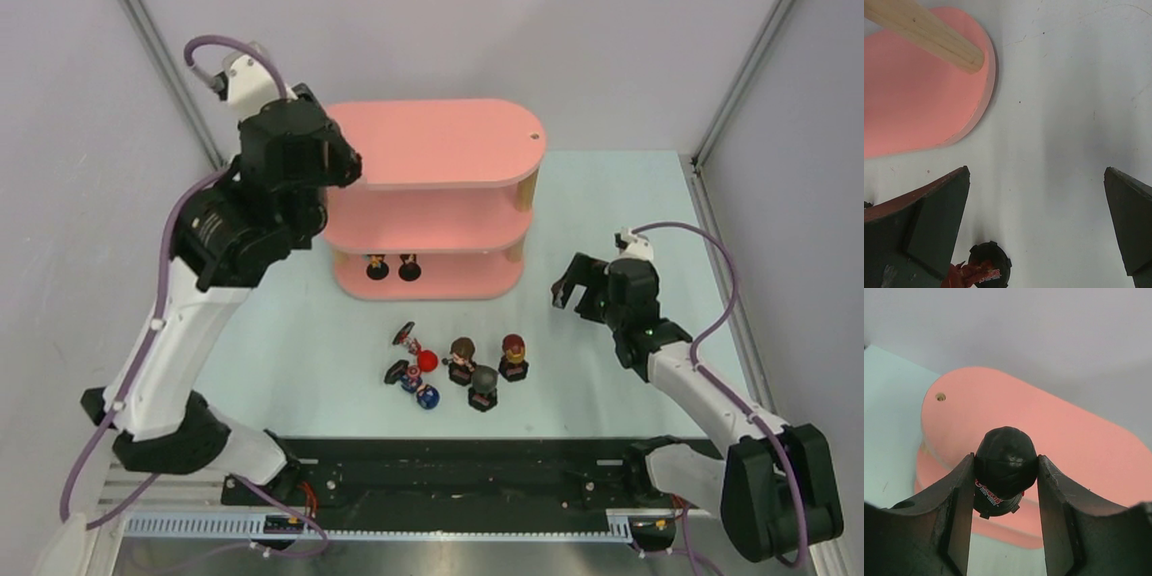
1. how far is the wooden shelf post at (922, 29) off the gripper centerline, left or right? No need to be exact.
92 millimetres to the left.
2. Robot, how far are your fingertips from the bottom board at (909, 89)? No need to be exact.
Approximately 241 millimetres.
3. I need the approach-axis distance from the fingertips to the wooden shelf post at (922, 29). No need to be exact.
Approximately 108 millimetres.
